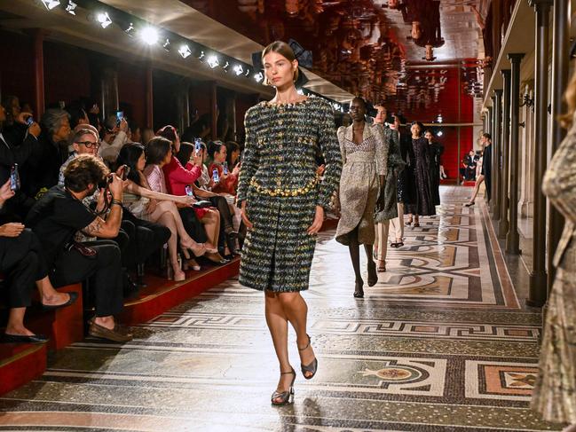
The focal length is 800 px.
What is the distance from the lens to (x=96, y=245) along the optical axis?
16.7 feet

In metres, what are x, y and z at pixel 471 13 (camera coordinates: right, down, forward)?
(3.62, -3.99, 15.73)

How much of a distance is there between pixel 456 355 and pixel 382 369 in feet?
1.82

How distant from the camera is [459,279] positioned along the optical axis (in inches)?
294

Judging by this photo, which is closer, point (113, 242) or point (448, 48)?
point (113, 242)

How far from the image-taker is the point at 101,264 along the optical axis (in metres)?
4.96

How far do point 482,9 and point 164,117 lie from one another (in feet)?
20.9

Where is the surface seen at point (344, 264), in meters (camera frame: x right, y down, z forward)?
(0.61, 0.53, 8.59)

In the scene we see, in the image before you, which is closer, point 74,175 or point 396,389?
point 396,389

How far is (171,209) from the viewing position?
6.68 metres

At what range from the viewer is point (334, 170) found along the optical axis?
148 inches

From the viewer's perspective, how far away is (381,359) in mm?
4559

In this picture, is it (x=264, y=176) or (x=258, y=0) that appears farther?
(x=258, y=0)

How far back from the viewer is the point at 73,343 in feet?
16.5

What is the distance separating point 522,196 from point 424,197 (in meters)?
4.05

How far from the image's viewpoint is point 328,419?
3.56 meters

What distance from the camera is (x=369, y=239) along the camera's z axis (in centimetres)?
646

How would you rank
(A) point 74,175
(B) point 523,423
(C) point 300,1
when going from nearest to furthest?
(B) point 523,423 → (A) point 74,175 → (C) point 300,1

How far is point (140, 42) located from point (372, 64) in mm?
8066

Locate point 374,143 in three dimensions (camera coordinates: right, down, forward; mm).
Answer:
(713, -597, 6543)

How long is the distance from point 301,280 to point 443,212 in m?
13.3

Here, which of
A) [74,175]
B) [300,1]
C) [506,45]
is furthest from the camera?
[300,1]

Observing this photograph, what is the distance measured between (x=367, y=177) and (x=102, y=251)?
2.41 metres
